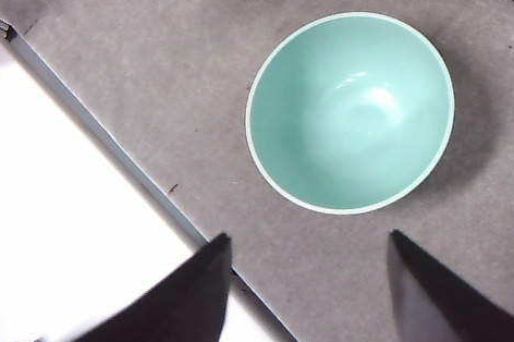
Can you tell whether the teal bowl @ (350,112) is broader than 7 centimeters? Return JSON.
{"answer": true}
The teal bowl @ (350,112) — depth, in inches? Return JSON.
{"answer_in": 13.0}
